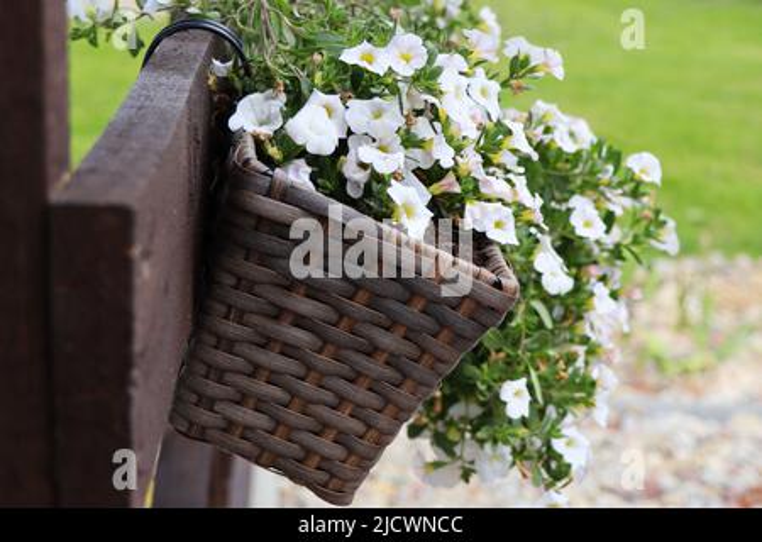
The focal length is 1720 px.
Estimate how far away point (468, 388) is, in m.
1.252
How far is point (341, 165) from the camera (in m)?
1.057
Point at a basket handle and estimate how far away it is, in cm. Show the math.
Position in the image: (205, 27)
Opposite edges: (158, 34), (242, 41)
Size in pixels = sqrt((242 - 158)**2 + (41 - 34)**2) = 84 px
Physical size ~ 5.5 cm
Distance = focal length * physical size / size in pixels = 1720 * 5.5 / 84 = 112.6 cm
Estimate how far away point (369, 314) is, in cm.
102.1
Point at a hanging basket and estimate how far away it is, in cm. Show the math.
Position in the image: (317, 332)
Opposite edges: (188, 21), (371, 464)
Size in pixels = sqrt((371 - 188)**2 + (464 - 21)**2) = 479 px
Physical size ~ 29.2 cm
Distance = focal length * physical size / size in pixels = 1720 * 29.2 / 479 = 104.9 cm
